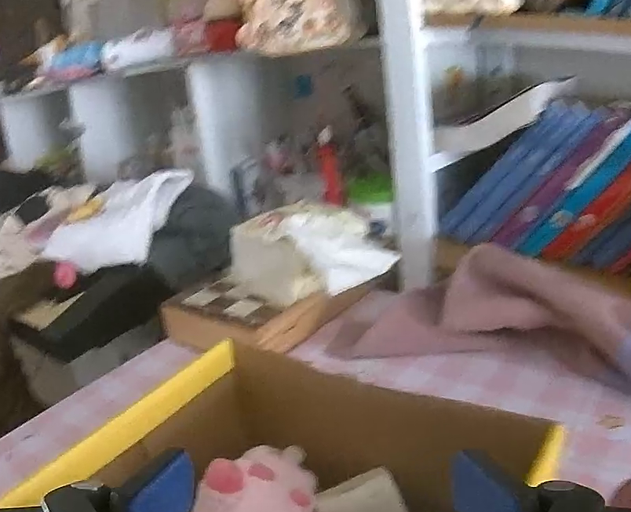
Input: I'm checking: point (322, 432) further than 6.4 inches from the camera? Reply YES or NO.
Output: YES.
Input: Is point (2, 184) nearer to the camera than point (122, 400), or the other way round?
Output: Point (122, 400).
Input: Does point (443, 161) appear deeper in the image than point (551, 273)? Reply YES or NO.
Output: YES.
